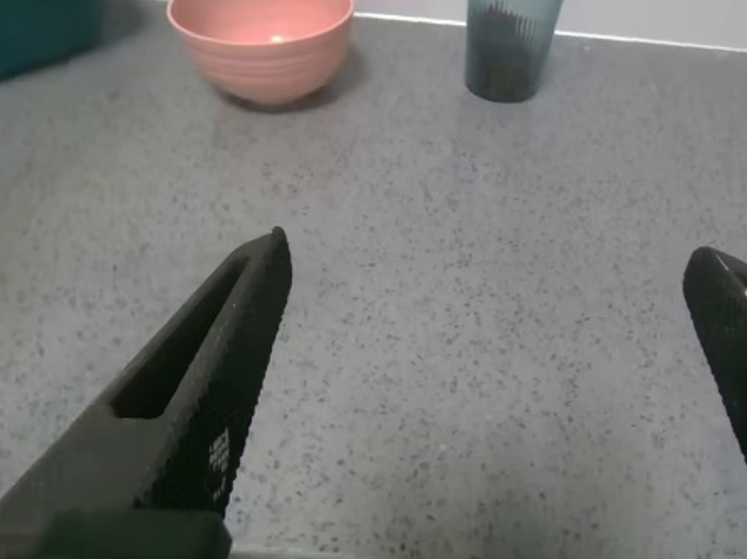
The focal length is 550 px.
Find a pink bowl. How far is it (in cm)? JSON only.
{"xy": [264, 24], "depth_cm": 50.7}
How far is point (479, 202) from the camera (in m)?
0.407
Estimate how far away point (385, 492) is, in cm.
25.9
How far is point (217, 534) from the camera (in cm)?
6.2
